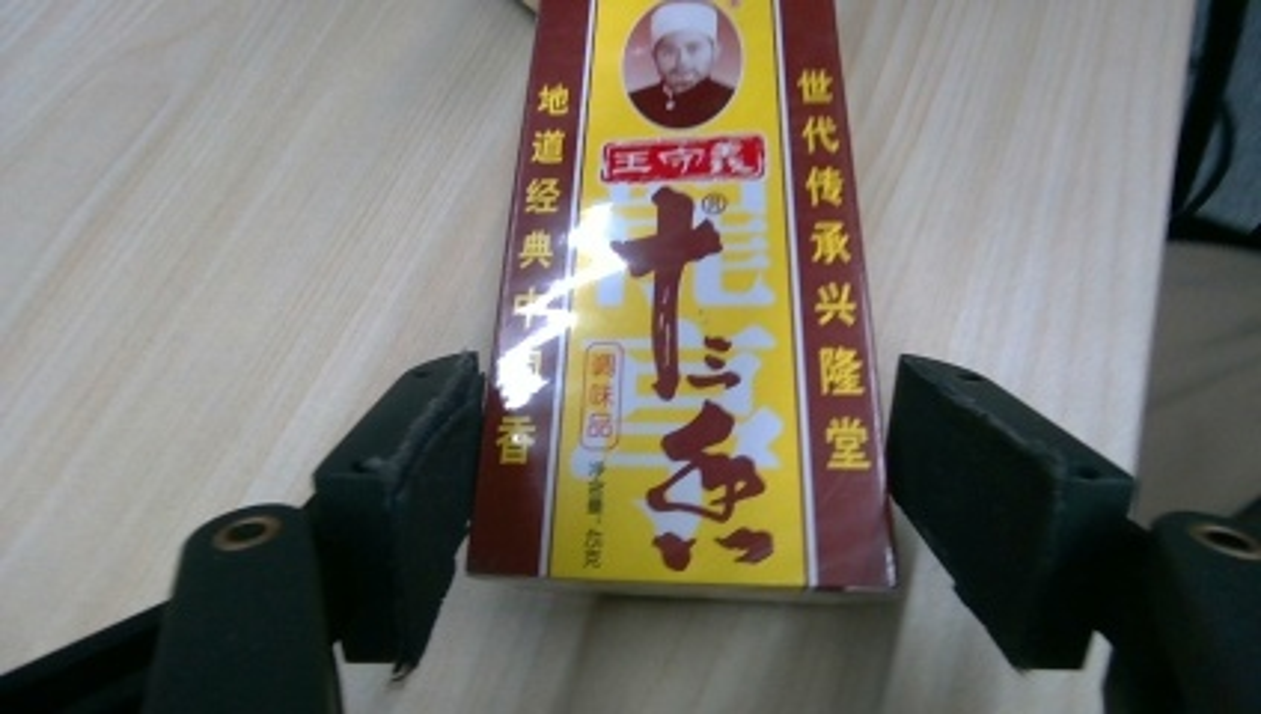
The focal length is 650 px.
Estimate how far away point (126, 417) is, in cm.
13.4
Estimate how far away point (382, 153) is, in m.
0.15
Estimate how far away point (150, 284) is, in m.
0.15
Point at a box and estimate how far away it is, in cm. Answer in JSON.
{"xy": [679, 477], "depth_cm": 9.1}
